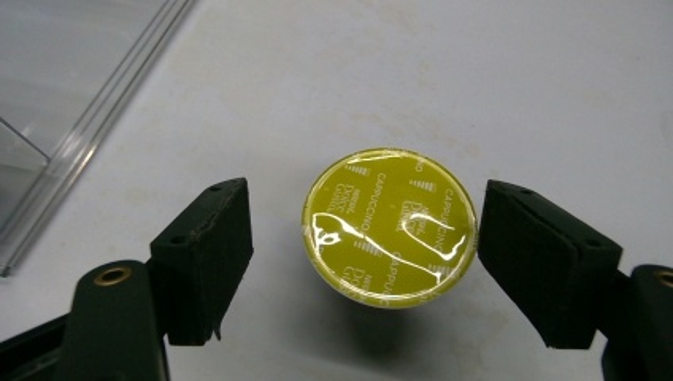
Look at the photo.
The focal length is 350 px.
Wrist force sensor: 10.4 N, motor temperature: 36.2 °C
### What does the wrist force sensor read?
The wrist force sensor reads 10.4 N.

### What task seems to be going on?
The gripper seems to be lining up to grasp a coffee capsule.

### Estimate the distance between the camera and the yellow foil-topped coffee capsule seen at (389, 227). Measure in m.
0.101 m

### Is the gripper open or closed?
The gripper is open.

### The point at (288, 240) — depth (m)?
0.139 m

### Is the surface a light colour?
Yes, it is.

